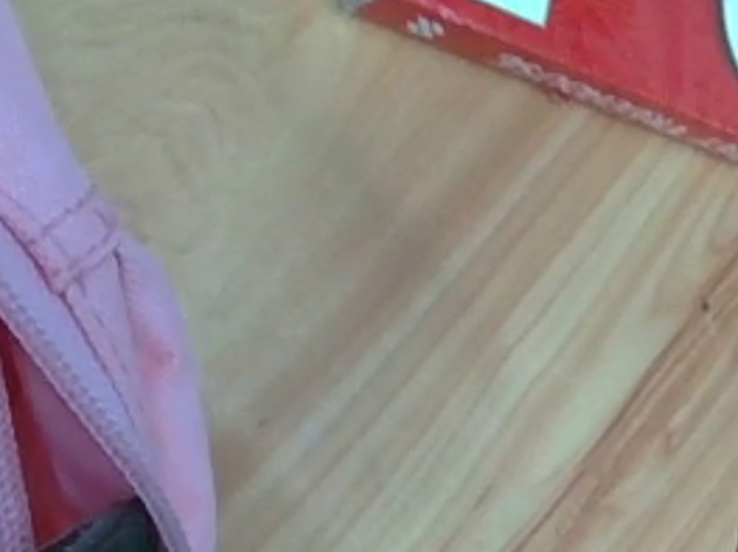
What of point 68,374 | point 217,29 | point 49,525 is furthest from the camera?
point 217,29

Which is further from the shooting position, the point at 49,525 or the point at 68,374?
the point at 49,525

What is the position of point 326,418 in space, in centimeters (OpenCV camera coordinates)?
(-0.7, 2.6, 22.0)

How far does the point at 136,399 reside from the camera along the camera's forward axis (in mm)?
157

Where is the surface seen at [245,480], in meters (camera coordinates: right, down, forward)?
(-0.021, 0.036, 0.212)

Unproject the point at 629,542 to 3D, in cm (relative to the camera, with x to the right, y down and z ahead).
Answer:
(5.5, 5.6, 24.8)

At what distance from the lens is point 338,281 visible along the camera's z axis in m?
0.222

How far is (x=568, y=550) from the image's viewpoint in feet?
0.791

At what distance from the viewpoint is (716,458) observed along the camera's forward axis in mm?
259

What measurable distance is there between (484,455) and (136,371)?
0.094m

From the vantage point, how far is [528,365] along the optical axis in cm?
23.9

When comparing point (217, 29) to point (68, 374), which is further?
point (217, 29)

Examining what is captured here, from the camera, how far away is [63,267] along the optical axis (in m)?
0.150

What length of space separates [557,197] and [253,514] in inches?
3.44

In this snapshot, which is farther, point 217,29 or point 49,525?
point 217,29

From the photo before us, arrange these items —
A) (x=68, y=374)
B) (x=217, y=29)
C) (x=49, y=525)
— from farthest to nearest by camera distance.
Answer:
1. (x=217, y=29)
2. (x=49, y=525)
3. (x=68, y=374)

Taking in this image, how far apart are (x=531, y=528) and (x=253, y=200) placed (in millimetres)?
85

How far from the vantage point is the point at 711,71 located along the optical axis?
24.2cm

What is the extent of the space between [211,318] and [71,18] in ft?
0.175

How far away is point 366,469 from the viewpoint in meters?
0.223

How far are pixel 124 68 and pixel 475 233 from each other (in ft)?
0.235

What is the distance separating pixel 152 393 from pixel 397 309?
0.071m

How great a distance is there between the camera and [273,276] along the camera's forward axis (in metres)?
0.217
